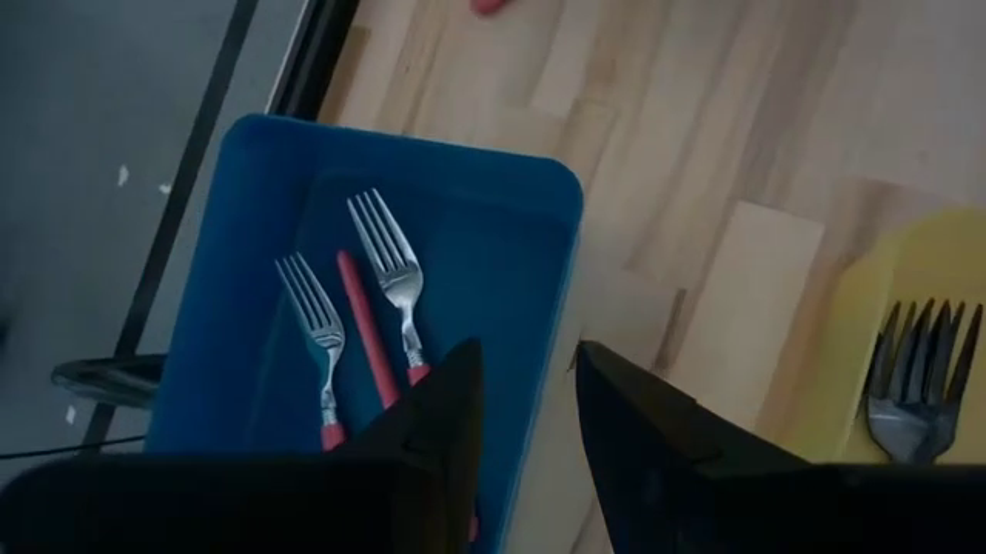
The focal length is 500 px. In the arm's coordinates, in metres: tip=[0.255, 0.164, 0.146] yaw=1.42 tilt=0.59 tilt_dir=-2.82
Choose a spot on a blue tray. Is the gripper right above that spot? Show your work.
Blue tray: pixel (524, 200)
Where the gripper would land: (606, 368)
Gap right in the picture ≈ -0.037 m
Gap up in the picture ≈ 0.086 m
Picture right, in the arm's axes = (cos(yaw), sin(yaw)) = (cos(1.42), sin(1.42)) = (0.150, 0.989)
Picture up, in the arm's axes = (-sin(yaw), cos(yaw)) = (-0.989, 0.150)
Move = gap right × picture right + gap up × picture up = -0.037 × (0.150, 0.989) + 0.086 × (-0.989, 0.150) = (-0.091, -0.024) m
New position = tip + move = (0.255, 0.164) + (-0.091, -0.024) = (0.164, 0.140) m
Length of the move = √((-0.091)² + (-0.024)²) = 0.094 m
Lined up (within 0.02 m)? 0.094 ≥ 0.02, so no
